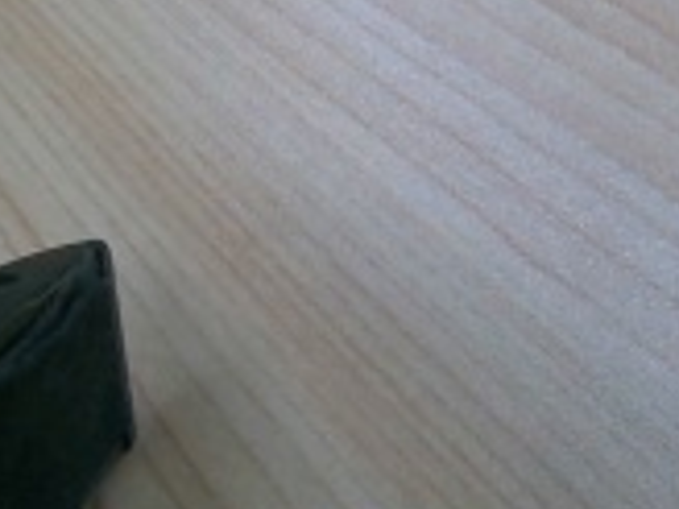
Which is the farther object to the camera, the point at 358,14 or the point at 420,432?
the point at 358,14

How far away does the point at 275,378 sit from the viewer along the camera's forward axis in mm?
101

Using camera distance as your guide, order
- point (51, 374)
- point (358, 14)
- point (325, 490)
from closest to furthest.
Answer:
point (51, 374)
point (325, 490)
point (358, 14)

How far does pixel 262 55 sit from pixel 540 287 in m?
0.048

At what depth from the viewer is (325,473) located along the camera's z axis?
96 mm

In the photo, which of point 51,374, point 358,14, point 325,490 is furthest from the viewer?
point 358,14

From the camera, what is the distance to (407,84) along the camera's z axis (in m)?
0.114

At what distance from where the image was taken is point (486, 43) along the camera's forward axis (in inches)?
4.54

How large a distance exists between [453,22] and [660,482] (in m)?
0.063

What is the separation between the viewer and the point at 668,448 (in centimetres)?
9.1

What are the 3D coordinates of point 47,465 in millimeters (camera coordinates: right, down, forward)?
(-21, 16, 73)

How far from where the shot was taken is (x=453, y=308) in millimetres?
101

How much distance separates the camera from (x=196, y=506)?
9.7 cm

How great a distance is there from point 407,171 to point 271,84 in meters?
0.022

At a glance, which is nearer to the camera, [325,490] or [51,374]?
[51,374]

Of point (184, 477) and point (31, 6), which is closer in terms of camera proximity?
point (184, 477)

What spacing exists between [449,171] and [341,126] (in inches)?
0.59

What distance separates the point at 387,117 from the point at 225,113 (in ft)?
0.067

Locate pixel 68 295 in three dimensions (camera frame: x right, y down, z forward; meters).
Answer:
(-0.021, 0.003, 0.075)

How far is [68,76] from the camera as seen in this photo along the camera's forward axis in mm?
122

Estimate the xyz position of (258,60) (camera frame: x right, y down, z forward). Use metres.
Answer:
(-0.010, -0.025, 0.119)

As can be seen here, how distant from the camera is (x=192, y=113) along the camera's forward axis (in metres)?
0.117
